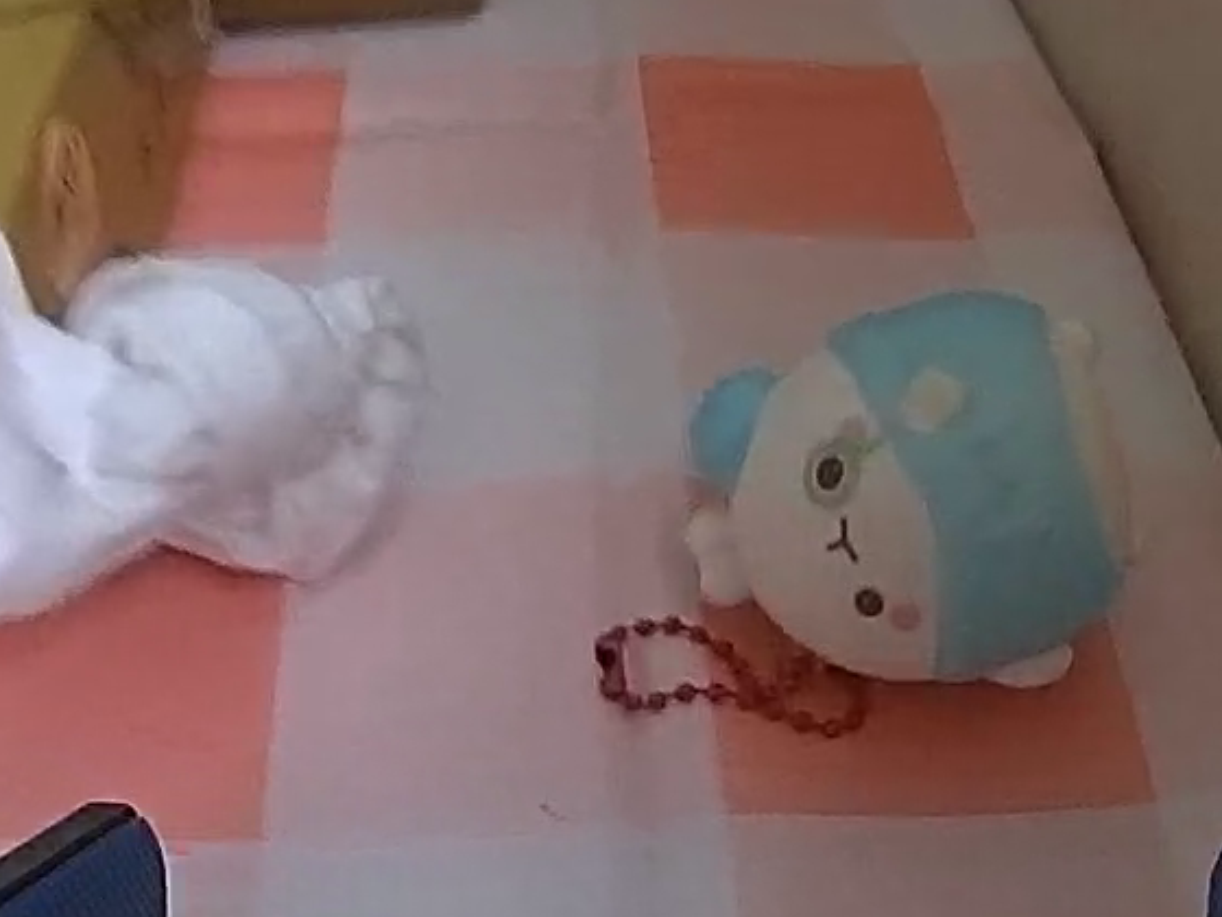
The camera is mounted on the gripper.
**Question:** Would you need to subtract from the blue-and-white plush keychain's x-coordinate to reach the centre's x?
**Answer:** yes

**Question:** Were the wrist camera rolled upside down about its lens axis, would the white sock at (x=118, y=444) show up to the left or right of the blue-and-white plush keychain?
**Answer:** right

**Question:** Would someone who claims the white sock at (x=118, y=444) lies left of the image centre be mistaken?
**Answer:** no

